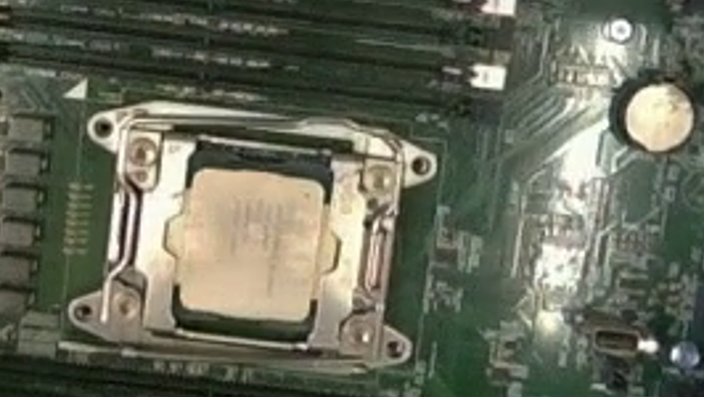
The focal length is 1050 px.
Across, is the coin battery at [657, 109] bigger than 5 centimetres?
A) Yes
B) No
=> B)
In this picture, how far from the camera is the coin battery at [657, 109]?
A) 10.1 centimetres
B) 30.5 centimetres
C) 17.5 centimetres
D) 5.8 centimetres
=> B)
